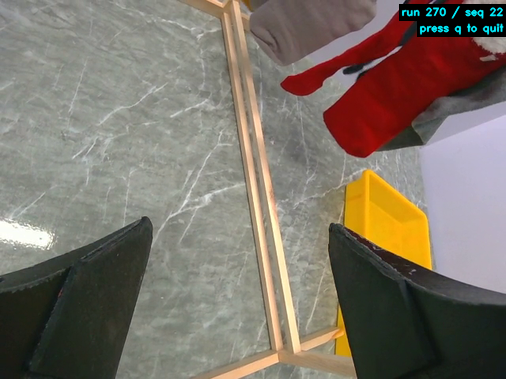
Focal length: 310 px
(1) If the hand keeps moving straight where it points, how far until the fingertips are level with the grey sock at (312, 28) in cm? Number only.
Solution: 30.2
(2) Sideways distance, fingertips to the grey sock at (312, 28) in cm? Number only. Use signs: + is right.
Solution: 7.4
